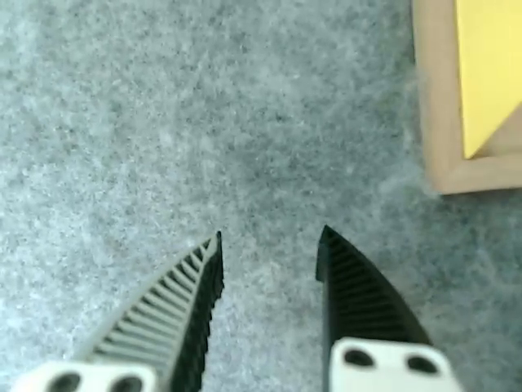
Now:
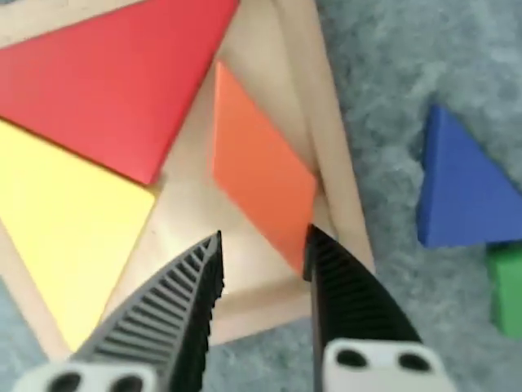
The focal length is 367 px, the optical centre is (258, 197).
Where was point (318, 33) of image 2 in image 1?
out of view
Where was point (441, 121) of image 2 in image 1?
out of view
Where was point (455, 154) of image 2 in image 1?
out of view
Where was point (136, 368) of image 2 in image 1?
on the gripper
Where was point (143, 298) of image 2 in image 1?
on the gripper
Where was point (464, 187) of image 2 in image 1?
out of view
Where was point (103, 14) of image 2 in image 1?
out of view
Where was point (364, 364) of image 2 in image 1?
on the gripper
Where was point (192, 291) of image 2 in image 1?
on the gripper
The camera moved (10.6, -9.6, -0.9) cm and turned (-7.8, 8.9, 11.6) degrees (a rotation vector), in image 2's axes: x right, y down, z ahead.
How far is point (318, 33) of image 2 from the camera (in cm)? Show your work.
Match in image 1: out of view, so can't triangulate
Depth ≈ 10.8 cm
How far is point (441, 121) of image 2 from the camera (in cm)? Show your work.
Match in image 1: out of view, so can't triangulate
Depth ≈ 11.7 cm
